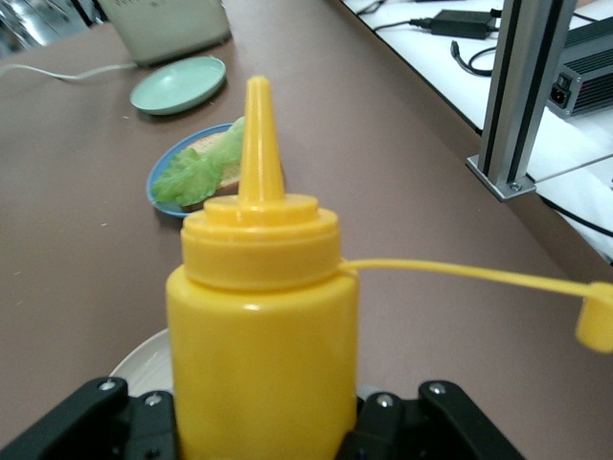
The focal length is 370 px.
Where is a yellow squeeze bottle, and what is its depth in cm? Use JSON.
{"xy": [262, 297], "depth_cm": 8.4}
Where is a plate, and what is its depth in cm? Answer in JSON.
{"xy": [182, 85], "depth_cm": 78.2}
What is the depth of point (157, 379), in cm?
35.7
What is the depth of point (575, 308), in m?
0.326
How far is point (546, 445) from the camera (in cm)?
26.8
